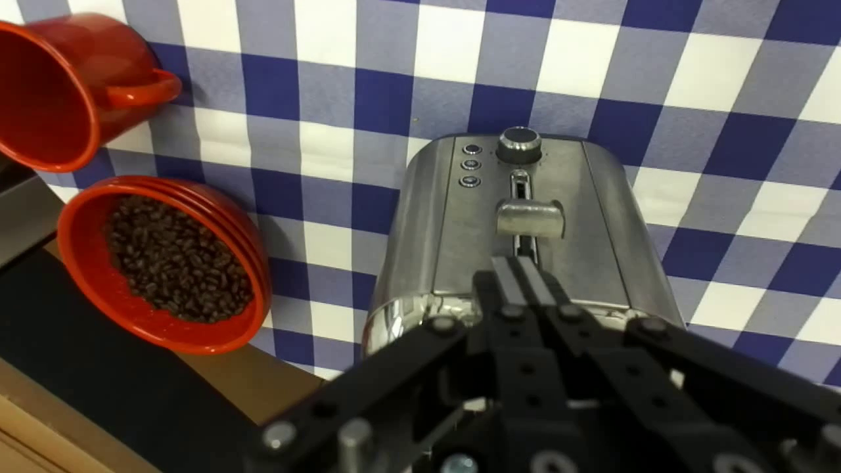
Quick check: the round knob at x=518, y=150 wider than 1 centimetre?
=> yes
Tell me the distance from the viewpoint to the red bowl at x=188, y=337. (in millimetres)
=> 413 millimetres
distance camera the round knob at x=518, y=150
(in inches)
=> 11.0 inches
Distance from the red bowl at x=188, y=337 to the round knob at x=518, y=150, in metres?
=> 0.319 metres
